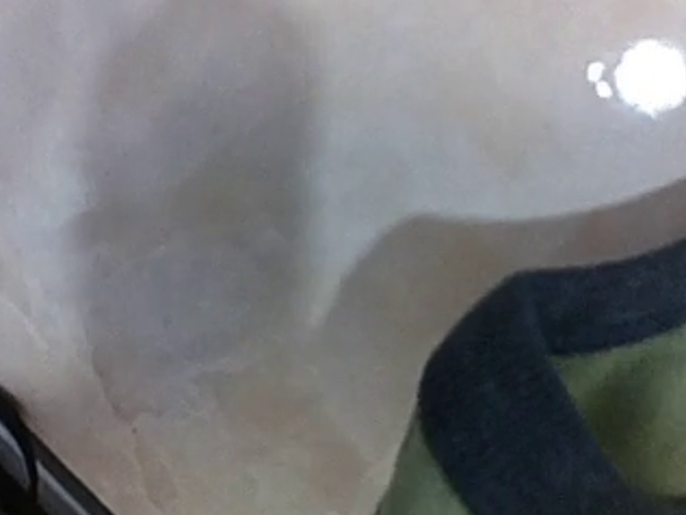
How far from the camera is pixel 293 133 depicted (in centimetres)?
14.1

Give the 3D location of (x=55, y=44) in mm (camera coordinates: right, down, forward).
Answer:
(-61, -45, 143)

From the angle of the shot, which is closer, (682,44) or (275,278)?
(682,44)

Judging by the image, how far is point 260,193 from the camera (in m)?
0.14

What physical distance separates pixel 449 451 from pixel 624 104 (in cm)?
7.4

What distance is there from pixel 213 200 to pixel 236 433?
0.05 m

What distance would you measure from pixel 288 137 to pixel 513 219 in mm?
46

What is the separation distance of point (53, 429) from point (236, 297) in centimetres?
6.0

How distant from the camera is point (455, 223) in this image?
0.461ft

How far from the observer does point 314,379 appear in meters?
0.15

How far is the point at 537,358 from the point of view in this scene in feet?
0.36

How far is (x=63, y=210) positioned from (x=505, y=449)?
10.4cm

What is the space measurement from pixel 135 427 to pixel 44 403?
2.4cm

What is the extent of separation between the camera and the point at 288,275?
0.484 ft

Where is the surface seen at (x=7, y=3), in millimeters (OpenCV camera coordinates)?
(-73, -55, 143)

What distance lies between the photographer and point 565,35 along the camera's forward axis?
0.13m

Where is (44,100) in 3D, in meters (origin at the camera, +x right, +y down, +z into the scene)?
(-0.064, -0.034, 0.146)

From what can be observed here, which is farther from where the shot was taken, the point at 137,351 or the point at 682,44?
the point at 137,351

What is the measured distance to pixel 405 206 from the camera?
0.14m

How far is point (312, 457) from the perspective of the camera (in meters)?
0.16

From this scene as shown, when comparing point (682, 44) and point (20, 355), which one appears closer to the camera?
point (682, 44)
